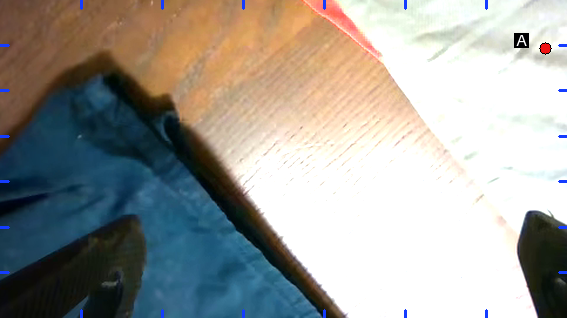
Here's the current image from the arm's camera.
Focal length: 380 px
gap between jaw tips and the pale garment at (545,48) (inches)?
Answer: Approximately 6.7 inches.
